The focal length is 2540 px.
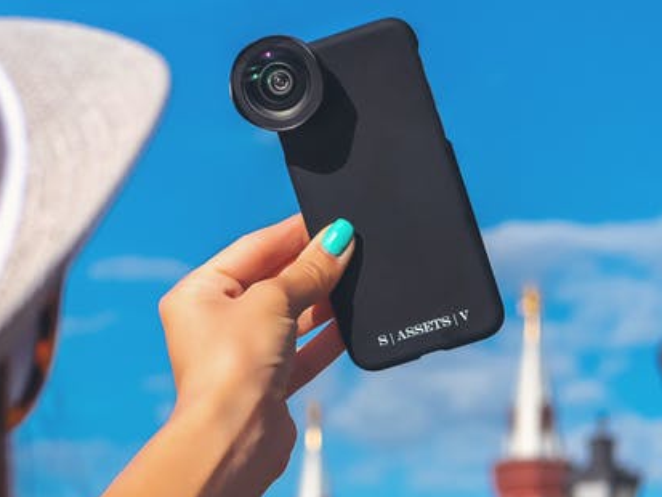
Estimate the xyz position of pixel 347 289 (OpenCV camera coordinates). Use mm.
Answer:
(11, 28, 1732)

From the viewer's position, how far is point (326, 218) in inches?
68.6

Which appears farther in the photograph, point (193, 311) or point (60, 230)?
point (193, 311)

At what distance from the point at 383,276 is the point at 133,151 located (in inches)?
14.0

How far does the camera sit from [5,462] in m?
1.40

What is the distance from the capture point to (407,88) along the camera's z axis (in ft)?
5.78

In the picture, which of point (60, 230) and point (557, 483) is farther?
point (557, 483)

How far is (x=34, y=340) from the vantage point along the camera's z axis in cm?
144

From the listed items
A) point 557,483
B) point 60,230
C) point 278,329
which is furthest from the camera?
point 557,483

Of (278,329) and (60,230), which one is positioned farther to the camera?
(278,329)

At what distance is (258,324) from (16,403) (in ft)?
0.69

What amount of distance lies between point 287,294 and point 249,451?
13 cm

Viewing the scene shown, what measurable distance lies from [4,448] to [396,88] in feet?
1.58

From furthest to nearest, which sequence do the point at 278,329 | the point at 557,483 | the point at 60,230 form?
the point at 557,483
the point at 278,329
the point at 60,230

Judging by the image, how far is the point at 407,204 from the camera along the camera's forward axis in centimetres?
173

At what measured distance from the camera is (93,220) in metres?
1.36

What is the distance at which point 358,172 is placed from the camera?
5.72 ft

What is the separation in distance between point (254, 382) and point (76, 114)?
0.22 m

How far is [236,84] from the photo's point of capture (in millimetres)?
1755

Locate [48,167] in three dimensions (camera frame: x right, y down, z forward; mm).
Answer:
(-156, -45, 1411)

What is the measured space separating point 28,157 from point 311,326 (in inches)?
15.6

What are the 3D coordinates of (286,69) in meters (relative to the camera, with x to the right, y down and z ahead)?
(-0.03, -0.12, 1.76)

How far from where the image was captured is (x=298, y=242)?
1.75m
